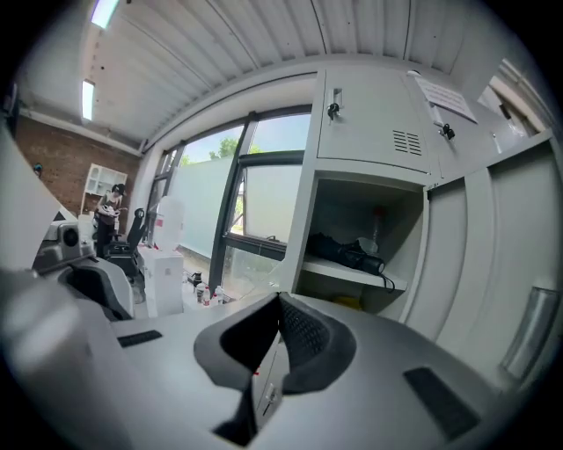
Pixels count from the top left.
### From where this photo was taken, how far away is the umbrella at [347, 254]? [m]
0.339 meters, roughly.

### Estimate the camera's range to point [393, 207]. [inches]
It's about 14.9 inches away.

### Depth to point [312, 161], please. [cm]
Looks like 27.8 centimeters.

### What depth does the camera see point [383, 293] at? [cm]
33.3 centimeters from the camera.

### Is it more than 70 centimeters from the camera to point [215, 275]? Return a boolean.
True

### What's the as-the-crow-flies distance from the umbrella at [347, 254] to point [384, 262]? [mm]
Best guess: 190 millimeters.

